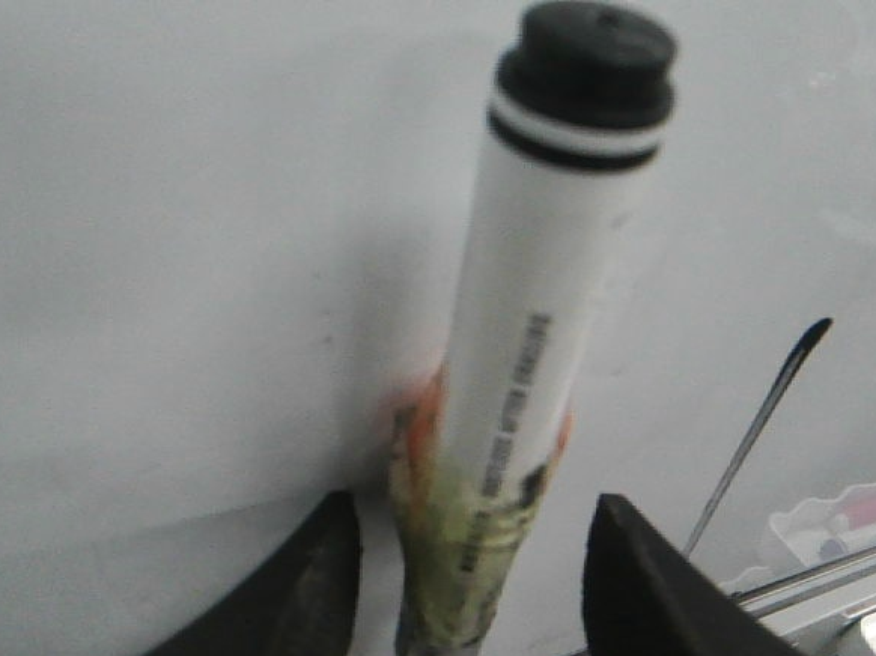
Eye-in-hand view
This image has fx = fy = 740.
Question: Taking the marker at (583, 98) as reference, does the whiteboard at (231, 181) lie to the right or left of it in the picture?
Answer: left

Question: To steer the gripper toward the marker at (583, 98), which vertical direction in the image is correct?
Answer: up

